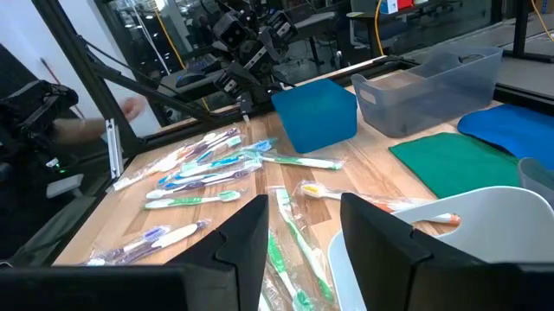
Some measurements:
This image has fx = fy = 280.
From the toothbrush at pixel 283,199, is the teal bin at pixel 310,123 down or up in the frame?
A: down
B: up
B
left or right: which way must the teal bin at pixel 310,123 be moved to line up with the gripper?
A: left
B: right
A
Which direction, right or left, takes the gripper farther from the toothbrush at pixel 283,199?
A: right
B: left
A
